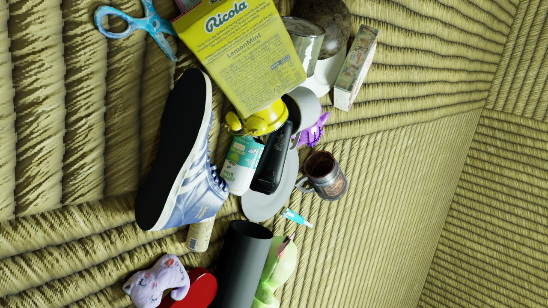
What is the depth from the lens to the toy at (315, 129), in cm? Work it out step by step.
Edge pixels: (328, 111), (307, 146)
Actual size parallel to the image plane ≈ 8.3 cm
Size in pixels = √((328 - 307)² + (146 - 111)²) = 41 px
Focal length ≈ 390 px
Depth = focal length · actual size / size in pixels = 390 · 8.3 / 41 = 79.0 cm
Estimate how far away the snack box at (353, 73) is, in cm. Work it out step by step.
Edge pixels: (373, 27), (338, 108)
Actual size parallel to the image plane ≈ 19.0 cm
Size in pixels = √((373 - 338)² + (108 - 27)²) = 88 px
Depth = focal length · actual size / size in pixels = 390 · 19.0 / 88 = 84.2 cm
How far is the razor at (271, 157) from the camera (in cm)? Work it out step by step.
Edge pixels: (288, 120), (261, 193)
Actual size parallel to the image plane ≈ 14.0 cm
Size in pixels = √((288 - 261)² + (193 - 120)²) = 78 px
Depth = focal length · actual size / size in pixels = 390 · 14.0 / 78 = 70.0 cm
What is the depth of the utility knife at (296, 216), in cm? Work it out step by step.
Edge pixels: (282, 210), (311, 227)
Actual size parallel to the image plane ≈ 8.3 cm
Size in pixels = √((311 - 282)² + (227 - 210)²) = 34 px
Depth = focal length · actual size / size in pixels = 390 · 8.3 / 34 = 95.2 cm
